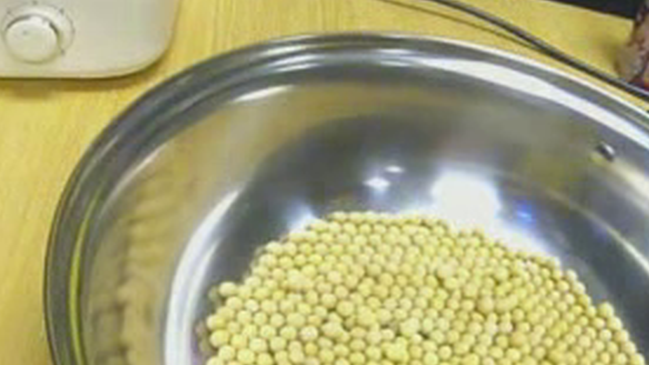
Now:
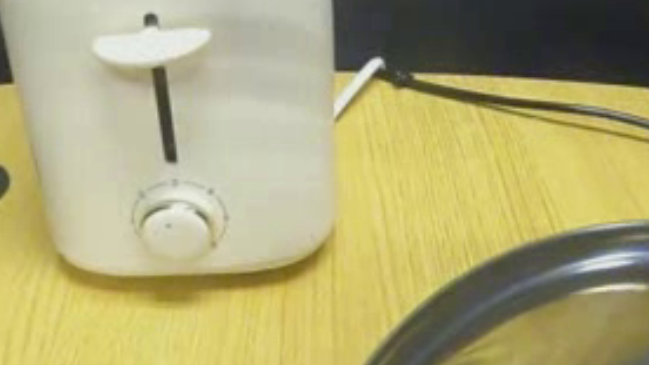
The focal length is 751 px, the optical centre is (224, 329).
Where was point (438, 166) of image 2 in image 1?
[272, 22]
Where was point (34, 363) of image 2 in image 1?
out of view
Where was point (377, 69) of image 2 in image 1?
out of view
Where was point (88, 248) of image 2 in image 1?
out of view
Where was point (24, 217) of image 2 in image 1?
out of view
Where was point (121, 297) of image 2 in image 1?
out of view
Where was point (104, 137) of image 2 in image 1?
out of view
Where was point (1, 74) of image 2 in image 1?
out of view
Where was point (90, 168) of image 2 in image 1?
out of view
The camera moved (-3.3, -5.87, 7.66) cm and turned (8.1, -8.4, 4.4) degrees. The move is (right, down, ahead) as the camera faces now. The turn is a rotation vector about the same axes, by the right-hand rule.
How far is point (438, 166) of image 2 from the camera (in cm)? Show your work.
Match in image 1: (272, 22)
Lens distortion: too large to triangulate
Depth by eye ≈ 36.8 cm
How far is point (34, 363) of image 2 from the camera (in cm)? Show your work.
Match in image 1: out of view, so can't triangulate
Depth by eye ≈ 27.6 cm
